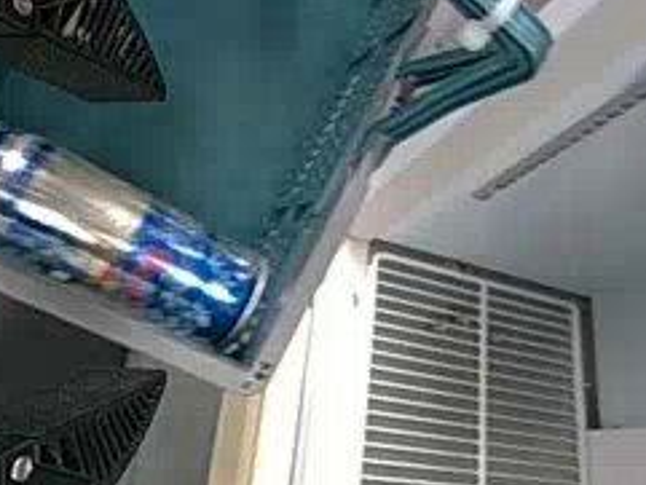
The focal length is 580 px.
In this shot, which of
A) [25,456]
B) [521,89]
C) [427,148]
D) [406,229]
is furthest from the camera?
[406,229]

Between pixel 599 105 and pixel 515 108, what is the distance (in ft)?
0.21

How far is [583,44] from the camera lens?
1.257 feet

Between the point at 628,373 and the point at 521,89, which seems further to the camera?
the point at 628,373

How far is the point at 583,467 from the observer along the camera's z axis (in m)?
0.74

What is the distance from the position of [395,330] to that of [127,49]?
58.4 cm

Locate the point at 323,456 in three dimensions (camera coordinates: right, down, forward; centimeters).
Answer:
(0.1, 23.1, 63.2)

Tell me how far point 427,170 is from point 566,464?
45.7 cm

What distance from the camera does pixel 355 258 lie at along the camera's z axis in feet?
2.36

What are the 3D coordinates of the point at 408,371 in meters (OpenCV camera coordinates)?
(0.104, 0.155, 0.700)

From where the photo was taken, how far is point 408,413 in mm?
683

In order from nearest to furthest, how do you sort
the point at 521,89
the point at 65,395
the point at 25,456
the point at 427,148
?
the point at 25,456 → the point at 65,395 → the point at 521,89 → the point at 427,148

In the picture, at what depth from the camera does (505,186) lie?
1.871 ft

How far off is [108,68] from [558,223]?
0.57 m

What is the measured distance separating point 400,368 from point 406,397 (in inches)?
1.36

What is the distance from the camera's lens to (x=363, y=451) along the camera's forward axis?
25.53 inches

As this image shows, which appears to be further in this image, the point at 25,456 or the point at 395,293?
the point at 395,293

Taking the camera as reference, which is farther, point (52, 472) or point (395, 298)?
point (395, 298)

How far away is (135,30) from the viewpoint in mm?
170

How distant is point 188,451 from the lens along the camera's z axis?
0.72m

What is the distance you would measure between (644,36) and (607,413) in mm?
565

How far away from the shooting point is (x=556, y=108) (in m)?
0.45

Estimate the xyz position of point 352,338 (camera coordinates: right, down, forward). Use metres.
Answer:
(0.036, 0.113, 0.684)
